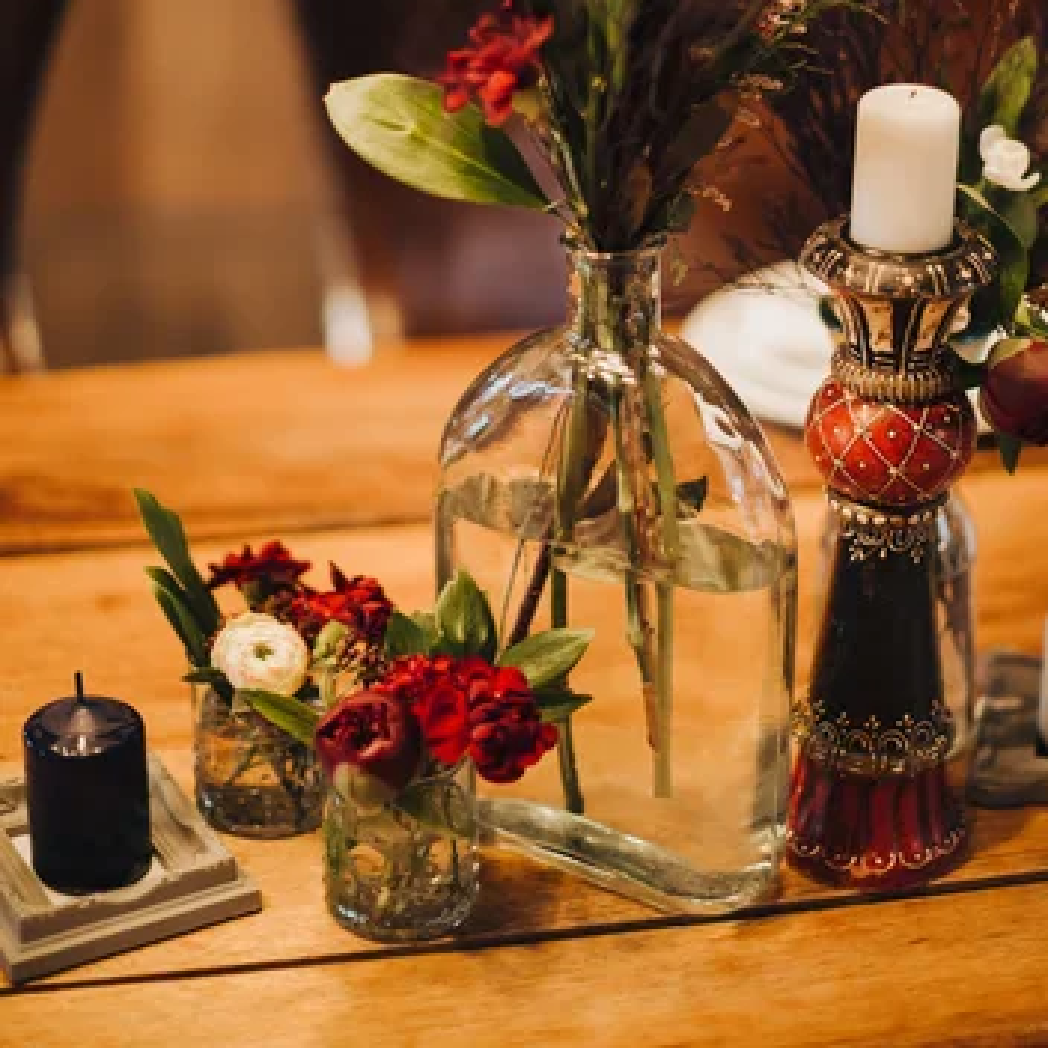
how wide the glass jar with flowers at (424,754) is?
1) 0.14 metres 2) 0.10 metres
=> 2)
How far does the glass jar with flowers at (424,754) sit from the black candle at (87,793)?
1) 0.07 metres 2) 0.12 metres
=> 2)
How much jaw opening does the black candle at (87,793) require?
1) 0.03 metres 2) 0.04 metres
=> 2)
